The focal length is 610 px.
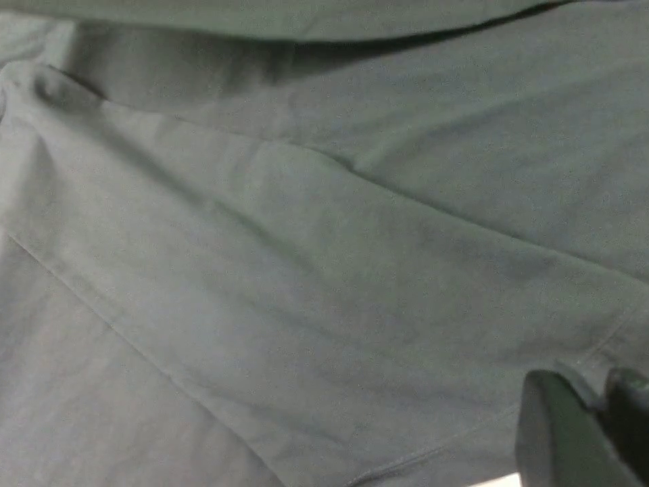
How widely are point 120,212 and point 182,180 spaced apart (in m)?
0.049

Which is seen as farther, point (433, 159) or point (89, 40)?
point (89, 40)

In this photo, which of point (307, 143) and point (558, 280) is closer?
point (558, 280)

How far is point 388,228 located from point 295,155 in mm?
88

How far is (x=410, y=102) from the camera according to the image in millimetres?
403

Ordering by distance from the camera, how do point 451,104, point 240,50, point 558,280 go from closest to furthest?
point 558,280, point 451,104, point 240,50

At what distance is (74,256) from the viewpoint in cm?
43.6

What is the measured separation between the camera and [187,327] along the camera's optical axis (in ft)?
1.268

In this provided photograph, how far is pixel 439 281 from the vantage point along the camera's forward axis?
347 mm

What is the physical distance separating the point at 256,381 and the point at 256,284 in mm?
60

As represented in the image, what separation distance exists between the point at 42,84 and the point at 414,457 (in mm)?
421

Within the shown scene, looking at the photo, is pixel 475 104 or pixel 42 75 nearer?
pixel 475 104

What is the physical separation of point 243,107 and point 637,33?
263mm

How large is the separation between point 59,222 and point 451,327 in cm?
29.2

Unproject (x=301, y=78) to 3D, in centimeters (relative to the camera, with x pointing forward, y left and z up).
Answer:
(44.0, 1.6, 11.7)

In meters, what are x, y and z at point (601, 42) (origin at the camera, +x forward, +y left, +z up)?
(0.377, -0.172, 0.125)

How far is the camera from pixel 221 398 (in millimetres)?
360

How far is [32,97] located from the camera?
20.28 inches

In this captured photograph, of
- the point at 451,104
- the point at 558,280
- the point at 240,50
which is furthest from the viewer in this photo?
the point at 240,50

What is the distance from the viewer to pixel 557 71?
37.8 cm

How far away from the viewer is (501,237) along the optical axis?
1.137 ft

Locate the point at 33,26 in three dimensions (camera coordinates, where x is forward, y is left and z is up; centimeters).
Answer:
(54.4, 24.8, 18.5)

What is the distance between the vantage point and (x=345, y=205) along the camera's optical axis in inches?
15.22
